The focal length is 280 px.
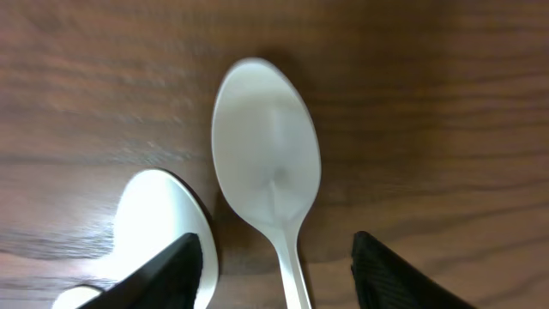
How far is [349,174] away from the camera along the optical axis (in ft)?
0.377

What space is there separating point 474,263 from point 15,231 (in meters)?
0.193

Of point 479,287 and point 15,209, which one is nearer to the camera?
point 15,209

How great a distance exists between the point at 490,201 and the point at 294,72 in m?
0.105

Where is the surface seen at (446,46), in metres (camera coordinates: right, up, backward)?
(0.071, 0.043, -0.111)

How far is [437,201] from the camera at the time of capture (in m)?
0.121

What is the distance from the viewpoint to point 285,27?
0.342 feet

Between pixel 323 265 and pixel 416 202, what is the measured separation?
48 millimetres

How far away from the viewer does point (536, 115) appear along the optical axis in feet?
0.393

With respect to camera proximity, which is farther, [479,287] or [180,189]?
[479,287]

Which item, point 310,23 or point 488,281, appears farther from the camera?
point 488,281

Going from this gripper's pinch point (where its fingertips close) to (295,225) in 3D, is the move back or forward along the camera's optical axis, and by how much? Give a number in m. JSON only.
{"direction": "forward", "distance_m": 0.019}

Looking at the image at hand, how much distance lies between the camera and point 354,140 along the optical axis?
0.371 feet

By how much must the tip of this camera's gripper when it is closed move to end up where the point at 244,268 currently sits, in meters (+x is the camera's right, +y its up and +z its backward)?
(-0.011, -0.013, -0.021)

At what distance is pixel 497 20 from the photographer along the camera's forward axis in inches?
4.42

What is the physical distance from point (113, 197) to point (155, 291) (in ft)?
0.192

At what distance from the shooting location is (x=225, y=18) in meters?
0.101

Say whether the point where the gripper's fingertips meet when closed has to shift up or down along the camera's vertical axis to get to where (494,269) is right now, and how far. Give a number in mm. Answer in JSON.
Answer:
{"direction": "down", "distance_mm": 19}

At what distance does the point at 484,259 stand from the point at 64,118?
18.6 centimetres

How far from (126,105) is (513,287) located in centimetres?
19.0

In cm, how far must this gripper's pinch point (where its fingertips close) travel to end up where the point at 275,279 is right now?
3.0

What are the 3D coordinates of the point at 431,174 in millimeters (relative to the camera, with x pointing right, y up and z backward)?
(68, -9, -119)

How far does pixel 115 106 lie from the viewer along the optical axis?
0.102 metres

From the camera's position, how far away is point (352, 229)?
119mm

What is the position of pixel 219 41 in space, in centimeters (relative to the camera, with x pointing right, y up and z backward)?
(-1.9, 4.1, -10.2)
